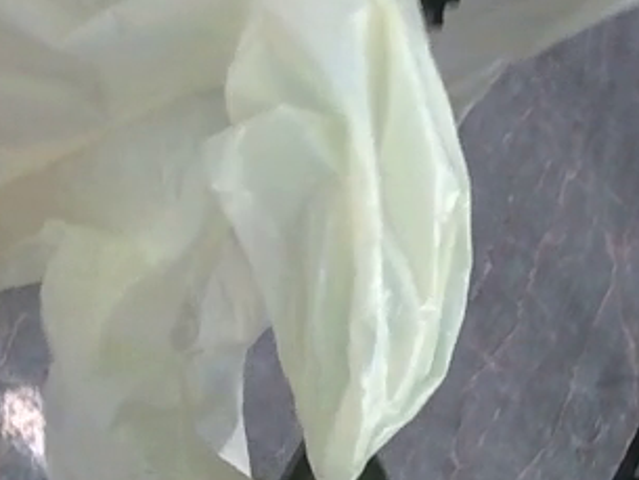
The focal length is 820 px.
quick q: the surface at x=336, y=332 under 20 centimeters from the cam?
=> Yes.
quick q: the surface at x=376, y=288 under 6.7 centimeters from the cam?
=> No.
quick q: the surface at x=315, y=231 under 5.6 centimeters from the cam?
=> No.
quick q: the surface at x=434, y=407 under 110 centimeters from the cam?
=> Yes.
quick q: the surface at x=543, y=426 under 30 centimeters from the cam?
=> No.
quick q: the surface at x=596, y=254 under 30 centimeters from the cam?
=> No.
